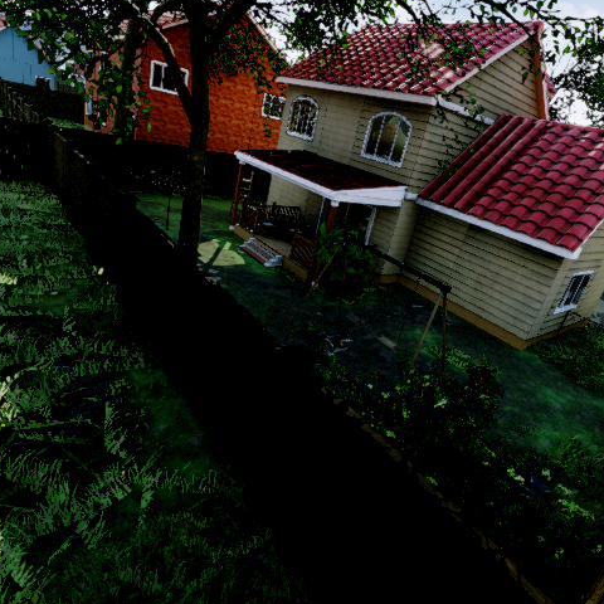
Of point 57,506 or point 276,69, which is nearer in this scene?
point 57,506

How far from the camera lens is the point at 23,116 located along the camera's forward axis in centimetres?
2129

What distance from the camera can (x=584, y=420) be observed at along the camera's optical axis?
8.81 m

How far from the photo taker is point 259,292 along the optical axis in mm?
11675

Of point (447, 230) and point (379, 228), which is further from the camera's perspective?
point (379, 228)

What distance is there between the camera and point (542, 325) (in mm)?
12027

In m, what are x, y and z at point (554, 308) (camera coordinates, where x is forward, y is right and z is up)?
(12.00, 7.79, -0.18)

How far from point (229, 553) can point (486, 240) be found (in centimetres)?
1110

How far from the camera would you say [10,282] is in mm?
9422

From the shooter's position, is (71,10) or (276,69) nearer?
(71,10)

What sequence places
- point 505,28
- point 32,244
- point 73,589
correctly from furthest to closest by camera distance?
1. point 505,28
2. point 32,244
3. point 73,589

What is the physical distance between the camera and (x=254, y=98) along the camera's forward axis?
992 inches

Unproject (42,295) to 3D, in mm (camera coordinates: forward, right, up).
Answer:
(9217, -5697, 192)

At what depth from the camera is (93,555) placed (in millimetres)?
4538

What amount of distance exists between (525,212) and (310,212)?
864 centimetres

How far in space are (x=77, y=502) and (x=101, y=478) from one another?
1.10 feet

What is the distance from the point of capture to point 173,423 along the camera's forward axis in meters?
6.44

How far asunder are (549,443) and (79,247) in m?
12.7

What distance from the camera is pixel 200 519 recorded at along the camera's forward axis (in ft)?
16.4

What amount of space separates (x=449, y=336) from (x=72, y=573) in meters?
10.0

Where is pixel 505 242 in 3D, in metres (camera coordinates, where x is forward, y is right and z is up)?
(11.81, 6.19, 1.85)

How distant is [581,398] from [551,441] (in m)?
2.70

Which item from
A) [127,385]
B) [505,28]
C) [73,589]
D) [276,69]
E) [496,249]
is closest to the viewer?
[73,589]
